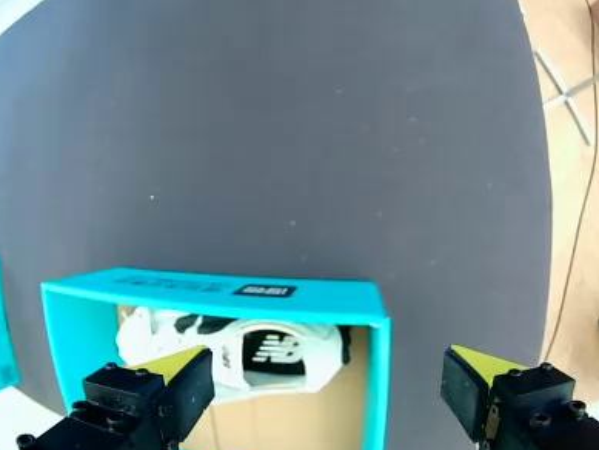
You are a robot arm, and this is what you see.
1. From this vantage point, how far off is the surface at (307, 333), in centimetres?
28.1 centimetres.
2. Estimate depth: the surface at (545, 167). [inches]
12.7 inches.
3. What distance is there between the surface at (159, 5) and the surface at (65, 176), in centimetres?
32.1 centimetres.
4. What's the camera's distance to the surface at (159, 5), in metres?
0.414 metres.
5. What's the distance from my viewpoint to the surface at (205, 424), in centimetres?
39.4 centimetres.
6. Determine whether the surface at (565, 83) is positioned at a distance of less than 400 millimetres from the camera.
No.
